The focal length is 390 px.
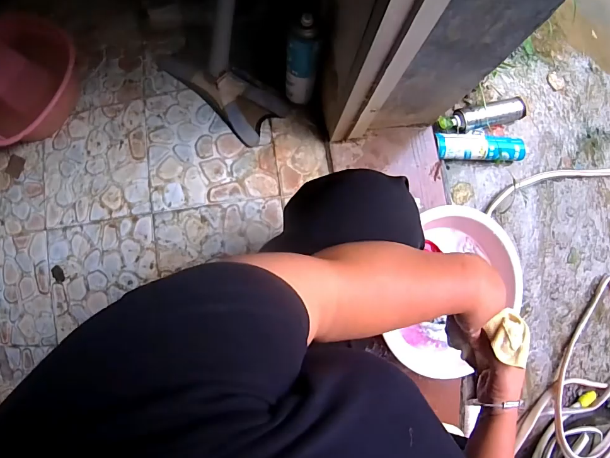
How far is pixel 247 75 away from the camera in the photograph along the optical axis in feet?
2.858

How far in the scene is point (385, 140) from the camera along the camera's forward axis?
87.9 centimetres

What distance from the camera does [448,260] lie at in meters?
0.360

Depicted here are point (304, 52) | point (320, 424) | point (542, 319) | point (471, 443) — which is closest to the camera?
point (320, 424)

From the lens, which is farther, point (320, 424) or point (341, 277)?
point (341, 277)

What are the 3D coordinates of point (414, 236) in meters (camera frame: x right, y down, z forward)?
(0.123, 0.008, 0.423)

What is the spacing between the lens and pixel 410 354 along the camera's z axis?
0.781m

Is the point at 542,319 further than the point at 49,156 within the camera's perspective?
Yes

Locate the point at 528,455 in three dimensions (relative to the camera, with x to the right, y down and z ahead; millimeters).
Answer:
(708, 653, 880)

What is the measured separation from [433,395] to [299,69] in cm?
76.5

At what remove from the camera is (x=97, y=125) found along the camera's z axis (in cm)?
83.7

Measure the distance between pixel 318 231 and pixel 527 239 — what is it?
2.846 ft

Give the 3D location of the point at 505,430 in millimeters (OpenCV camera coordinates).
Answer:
(260, 241, 388)

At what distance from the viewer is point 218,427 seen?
0.413 ft

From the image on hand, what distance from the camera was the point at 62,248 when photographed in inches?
31.40

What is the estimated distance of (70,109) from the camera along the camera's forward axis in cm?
83.4

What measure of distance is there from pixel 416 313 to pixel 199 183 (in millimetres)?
642

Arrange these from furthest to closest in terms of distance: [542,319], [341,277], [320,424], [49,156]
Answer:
[542,319], [49,156], [341,277], [320,424]

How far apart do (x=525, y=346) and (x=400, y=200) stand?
235mm

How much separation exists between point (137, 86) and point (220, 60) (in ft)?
0.858

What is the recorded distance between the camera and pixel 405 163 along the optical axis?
87.7cm

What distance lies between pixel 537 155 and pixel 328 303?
105.0 cm

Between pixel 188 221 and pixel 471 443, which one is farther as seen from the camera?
pixel 188 221
